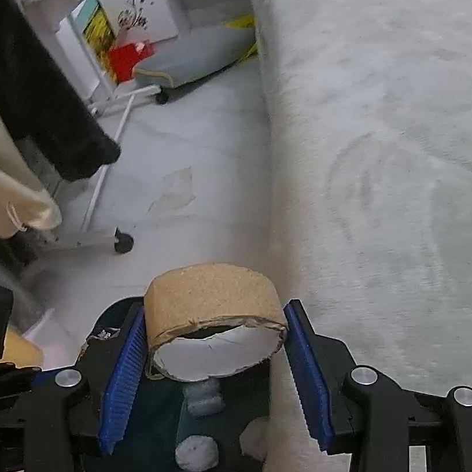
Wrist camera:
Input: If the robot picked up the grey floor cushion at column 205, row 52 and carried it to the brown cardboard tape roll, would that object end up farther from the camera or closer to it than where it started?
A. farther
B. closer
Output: B
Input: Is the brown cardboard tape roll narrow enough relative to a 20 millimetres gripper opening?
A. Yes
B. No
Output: B
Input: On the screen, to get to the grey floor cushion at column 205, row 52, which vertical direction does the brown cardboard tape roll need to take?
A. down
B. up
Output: B
